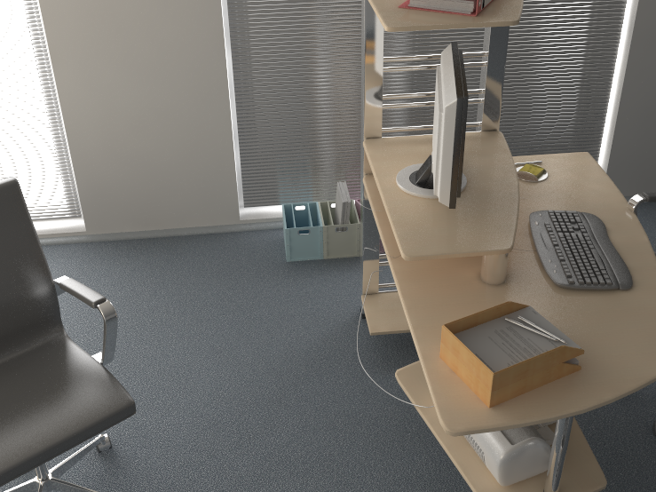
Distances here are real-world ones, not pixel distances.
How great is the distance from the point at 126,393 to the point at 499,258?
1207 mm

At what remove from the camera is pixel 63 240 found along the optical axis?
13.5ft

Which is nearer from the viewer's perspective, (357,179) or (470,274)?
(470,274)

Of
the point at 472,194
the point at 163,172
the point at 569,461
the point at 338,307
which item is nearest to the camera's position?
the point at 569,461

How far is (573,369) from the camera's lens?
2.14 meters

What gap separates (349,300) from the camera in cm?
366

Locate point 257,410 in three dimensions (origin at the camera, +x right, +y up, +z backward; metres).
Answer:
(-0.27, -0.64, -3.07)

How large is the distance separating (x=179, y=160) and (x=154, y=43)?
607mm

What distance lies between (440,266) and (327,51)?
163 cm

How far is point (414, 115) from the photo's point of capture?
13.3ft

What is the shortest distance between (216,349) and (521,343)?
63.1 inches

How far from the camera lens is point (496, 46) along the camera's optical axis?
115 inches

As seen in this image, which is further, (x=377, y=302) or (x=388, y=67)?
(x=377, y=302)

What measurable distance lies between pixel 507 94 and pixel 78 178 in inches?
87.6

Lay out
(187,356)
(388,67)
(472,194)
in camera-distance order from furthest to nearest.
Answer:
(187,356) → (388,67) → (472,194)

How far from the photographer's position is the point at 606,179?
10.1 feet

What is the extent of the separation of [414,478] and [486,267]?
0.83 metres

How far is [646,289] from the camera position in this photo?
2457 millimetres

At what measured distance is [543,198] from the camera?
295 cm

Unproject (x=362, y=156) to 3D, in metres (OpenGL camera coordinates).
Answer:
(0.14, 0.36, -3.12)

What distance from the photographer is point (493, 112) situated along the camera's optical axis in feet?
10.0

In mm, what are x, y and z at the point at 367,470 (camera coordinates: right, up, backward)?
(142, -793, -2815)

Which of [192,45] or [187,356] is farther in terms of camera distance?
[192,45]
